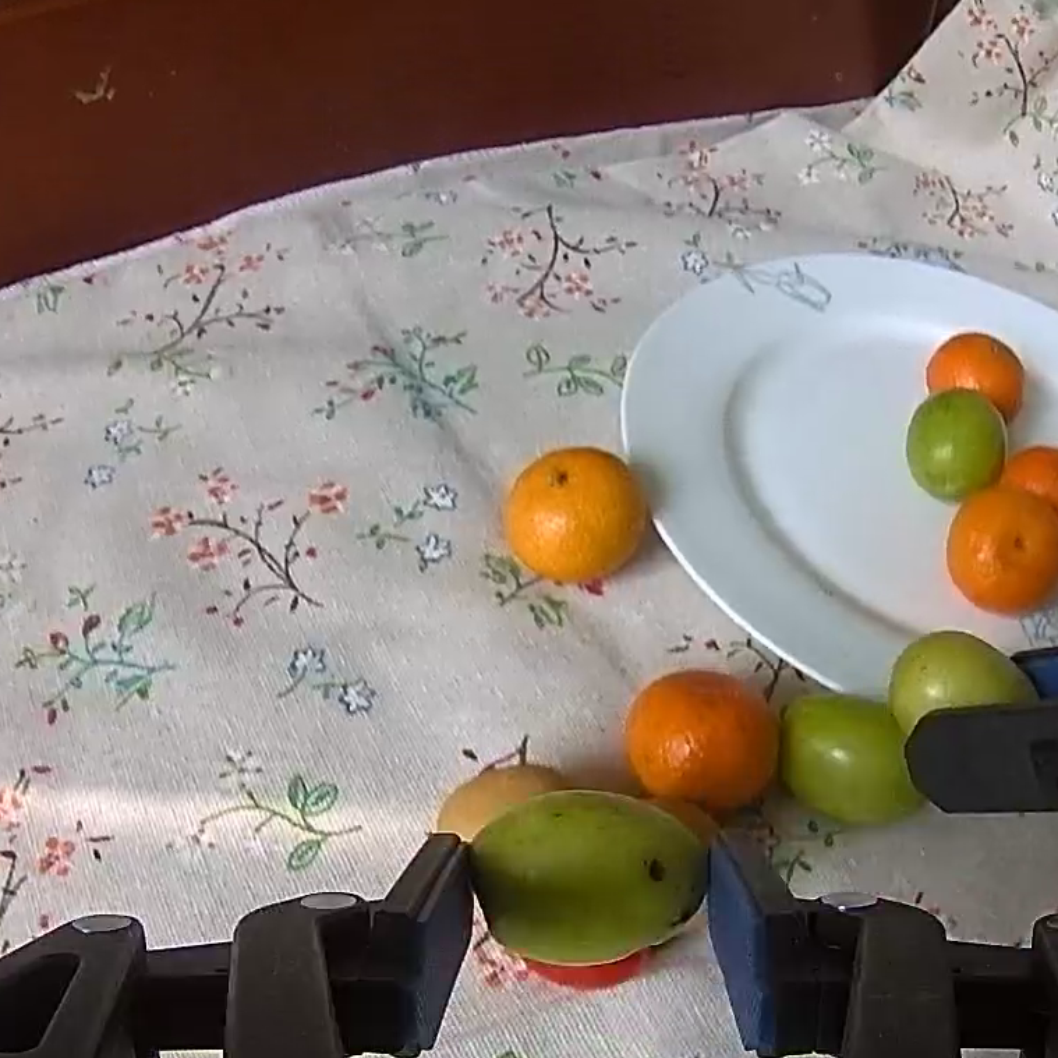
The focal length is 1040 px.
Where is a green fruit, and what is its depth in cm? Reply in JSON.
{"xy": [576, 878], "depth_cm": 14.0}
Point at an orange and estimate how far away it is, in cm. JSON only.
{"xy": [576, 515], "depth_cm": 24.7}
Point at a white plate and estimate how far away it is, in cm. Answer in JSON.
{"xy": [770, 400], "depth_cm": 30.9}
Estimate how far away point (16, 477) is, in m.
0.270
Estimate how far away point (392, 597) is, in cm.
25.3
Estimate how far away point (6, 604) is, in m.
0.242
